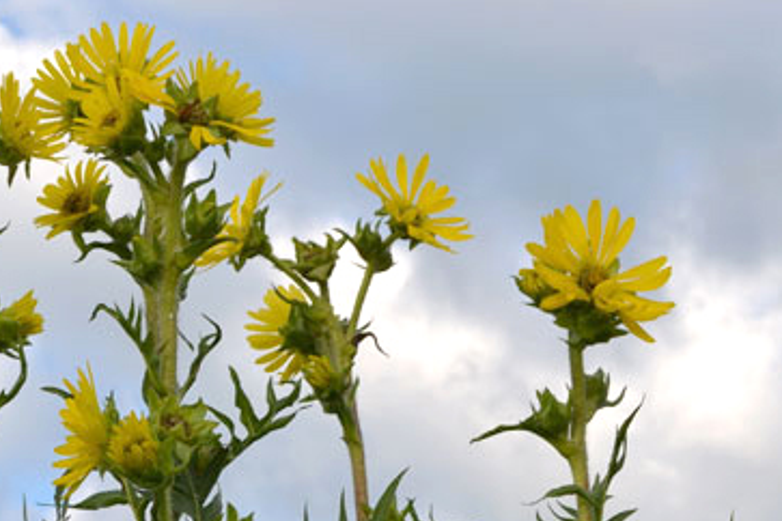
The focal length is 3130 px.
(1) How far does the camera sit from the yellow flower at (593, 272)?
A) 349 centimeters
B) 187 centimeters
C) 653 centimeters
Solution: B
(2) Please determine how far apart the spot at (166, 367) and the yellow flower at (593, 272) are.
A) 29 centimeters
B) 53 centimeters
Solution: A
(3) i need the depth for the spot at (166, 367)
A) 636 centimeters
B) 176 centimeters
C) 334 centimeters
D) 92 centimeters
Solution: B
